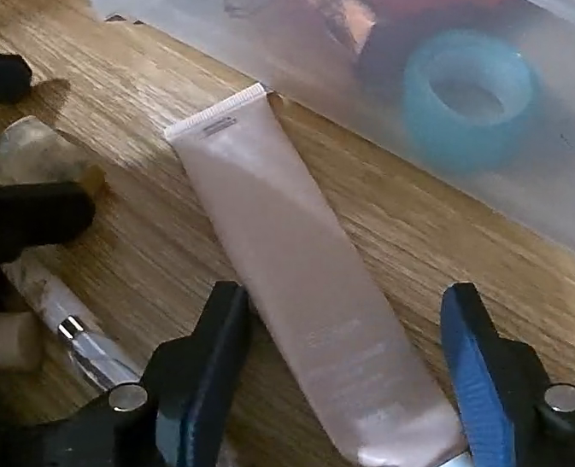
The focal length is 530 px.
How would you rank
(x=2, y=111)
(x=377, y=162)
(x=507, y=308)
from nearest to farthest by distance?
1. (x=507, y=308)
2. (x=377, y=162)
3. (x=2, y=111)

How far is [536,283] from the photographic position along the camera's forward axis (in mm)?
129

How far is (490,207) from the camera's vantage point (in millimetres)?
140

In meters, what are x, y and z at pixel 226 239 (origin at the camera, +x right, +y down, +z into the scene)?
(-0.016, 0.002, 0.139)

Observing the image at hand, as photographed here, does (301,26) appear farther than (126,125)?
No

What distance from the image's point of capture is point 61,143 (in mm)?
153

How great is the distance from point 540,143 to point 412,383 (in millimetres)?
62

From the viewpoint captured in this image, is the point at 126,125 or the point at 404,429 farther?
the point at 126,125

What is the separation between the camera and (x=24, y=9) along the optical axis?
0.199m

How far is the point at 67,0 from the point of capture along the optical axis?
0.652 ft

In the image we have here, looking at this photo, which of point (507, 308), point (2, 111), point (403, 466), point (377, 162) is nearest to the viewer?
point (403, 466)

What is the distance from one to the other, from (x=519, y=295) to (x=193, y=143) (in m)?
0.102

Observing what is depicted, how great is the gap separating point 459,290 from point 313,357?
0.037m

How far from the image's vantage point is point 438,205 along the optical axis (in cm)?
14.2

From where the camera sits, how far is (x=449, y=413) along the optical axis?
0.364ft

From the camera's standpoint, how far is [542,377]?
0.270 feet

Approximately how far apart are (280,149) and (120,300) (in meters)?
0.062

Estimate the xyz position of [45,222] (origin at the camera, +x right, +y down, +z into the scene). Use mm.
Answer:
(-66, -1, 133)

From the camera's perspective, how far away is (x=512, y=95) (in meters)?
0.099

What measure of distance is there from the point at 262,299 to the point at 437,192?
0.187 feet

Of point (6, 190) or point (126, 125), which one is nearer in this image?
point (6, 190)

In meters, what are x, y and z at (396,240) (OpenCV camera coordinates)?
(0.029, 0.002, 0.138)

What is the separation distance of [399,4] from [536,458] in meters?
0.087
